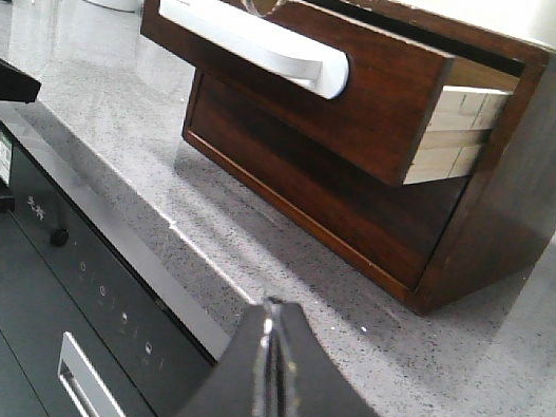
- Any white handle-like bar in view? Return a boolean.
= true
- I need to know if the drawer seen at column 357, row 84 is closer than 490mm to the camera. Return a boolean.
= true
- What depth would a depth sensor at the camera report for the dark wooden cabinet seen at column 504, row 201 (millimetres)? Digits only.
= 401
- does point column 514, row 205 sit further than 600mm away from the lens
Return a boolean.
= false
